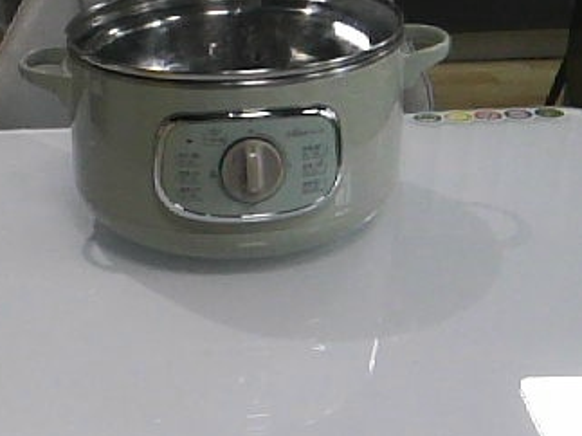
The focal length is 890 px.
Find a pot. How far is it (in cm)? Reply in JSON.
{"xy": [233, 98], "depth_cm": 53.4}
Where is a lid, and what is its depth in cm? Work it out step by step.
Position in the image: (296, 24)
Opposite edges: (85, 10), (399, 10)
Size in the image = 399 - 85 = 314 px
Physical size: about 22.7 cm
Distance = focal length * physical size / size in the image = 890 * 22.7 / 314 = 64.3 cm
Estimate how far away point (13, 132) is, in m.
0.855
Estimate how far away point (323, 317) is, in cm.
55.9
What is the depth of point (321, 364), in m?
0.515
